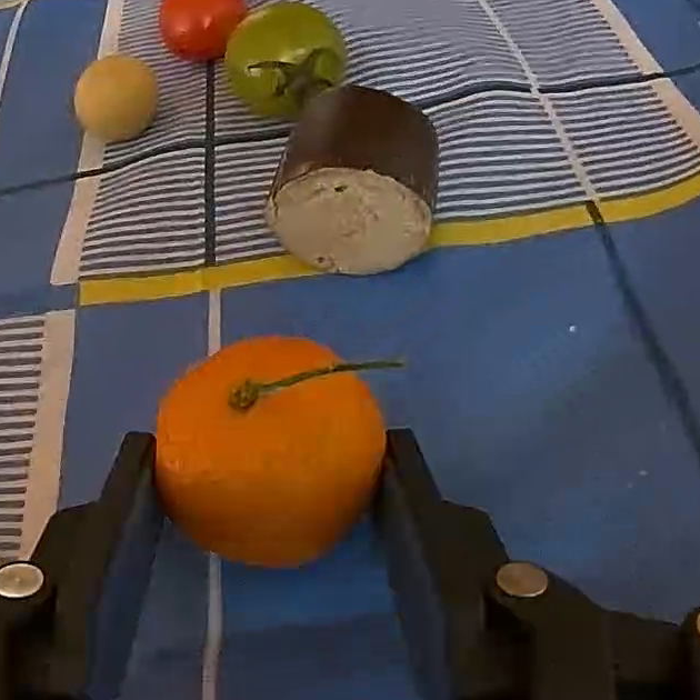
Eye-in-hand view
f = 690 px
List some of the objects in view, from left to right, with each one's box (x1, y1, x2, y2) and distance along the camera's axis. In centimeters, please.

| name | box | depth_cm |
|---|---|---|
| small beige ball | [73, 54, 158, 142] | 19.0 |
| green tomato | [224, 1, 347, 118] | 17.1 |

